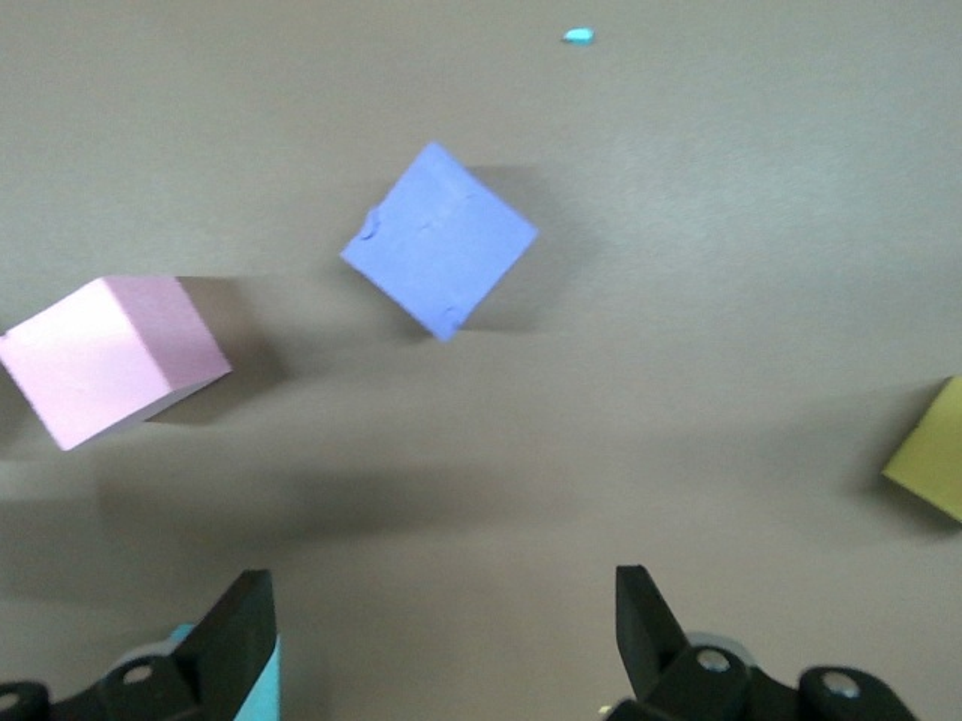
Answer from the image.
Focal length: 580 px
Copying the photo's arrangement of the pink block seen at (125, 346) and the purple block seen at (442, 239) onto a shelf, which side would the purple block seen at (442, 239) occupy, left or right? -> right
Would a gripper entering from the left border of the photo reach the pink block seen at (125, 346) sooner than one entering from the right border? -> yes
